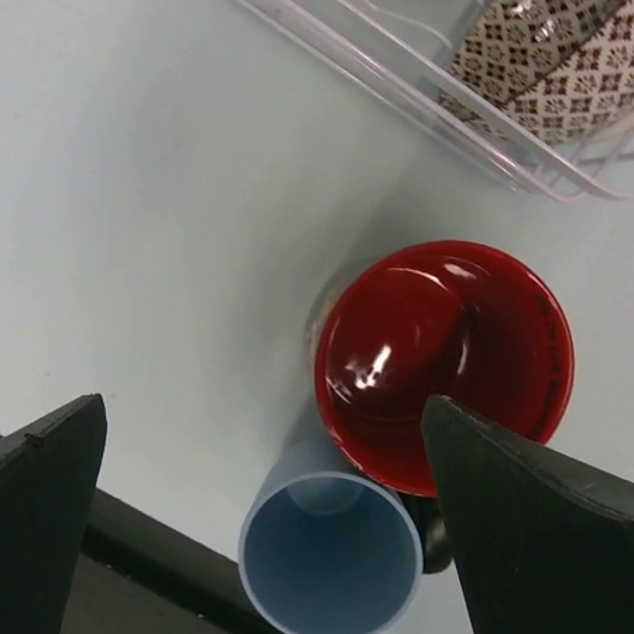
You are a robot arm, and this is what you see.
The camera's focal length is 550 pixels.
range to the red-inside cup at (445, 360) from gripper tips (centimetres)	19
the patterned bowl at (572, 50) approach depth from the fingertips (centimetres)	15
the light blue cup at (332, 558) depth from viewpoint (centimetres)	28
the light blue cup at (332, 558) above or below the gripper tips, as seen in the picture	below
